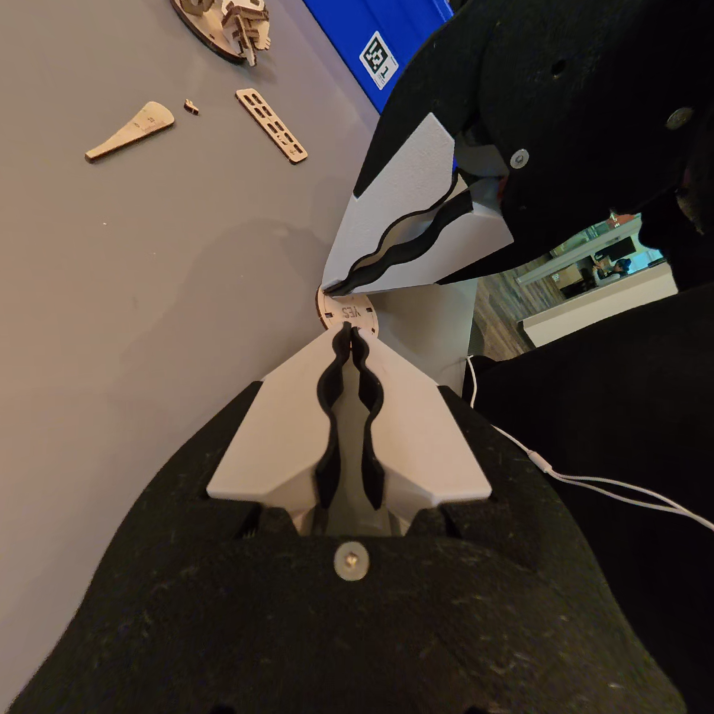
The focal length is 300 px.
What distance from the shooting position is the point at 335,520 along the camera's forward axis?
142mm

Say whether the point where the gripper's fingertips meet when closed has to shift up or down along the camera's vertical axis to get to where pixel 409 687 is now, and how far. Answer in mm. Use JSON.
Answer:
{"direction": "down", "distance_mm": 57}

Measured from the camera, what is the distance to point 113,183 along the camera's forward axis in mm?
127

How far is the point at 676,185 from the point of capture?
0.101 meters

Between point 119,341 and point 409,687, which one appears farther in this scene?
point 119,341

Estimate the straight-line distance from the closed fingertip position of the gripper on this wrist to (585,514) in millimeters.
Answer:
167

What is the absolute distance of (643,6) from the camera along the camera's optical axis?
0.245 ft

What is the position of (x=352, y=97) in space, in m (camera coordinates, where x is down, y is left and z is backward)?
(-0.294, 0.005, -0.340)

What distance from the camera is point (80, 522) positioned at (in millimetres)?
87

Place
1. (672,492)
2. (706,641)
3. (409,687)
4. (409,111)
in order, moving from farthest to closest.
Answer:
(672,492) > (706,641) > (409,111) > (409,687)

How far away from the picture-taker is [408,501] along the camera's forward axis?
0.069m

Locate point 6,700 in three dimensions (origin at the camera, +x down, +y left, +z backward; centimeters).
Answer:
(7.9, 8.1, -6.9)

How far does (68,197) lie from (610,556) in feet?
0.968

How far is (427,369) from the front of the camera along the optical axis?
0.246 meters

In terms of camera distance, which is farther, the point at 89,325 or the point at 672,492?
the point at 672,492

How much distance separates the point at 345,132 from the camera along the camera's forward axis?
29.8 centimetres

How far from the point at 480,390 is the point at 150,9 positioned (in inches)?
13.55

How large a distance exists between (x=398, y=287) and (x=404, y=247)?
0.020 meters

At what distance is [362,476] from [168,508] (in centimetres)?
10.9

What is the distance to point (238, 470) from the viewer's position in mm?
69

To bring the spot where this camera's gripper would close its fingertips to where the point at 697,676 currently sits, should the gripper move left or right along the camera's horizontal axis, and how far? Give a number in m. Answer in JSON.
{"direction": "right", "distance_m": 0.140}

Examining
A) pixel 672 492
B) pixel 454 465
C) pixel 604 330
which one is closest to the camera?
pixel 454 465

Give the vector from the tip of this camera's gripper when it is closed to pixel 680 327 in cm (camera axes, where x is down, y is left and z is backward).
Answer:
(-0.5, -20.5, -3.7)

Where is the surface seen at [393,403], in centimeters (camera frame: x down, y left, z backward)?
(1.4, -1.1, -8.8)

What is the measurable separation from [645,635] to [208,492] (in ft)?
0.671

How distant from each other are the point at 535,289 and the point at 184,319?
4696 mm

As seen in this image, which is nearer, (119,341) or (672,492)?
(119,341)
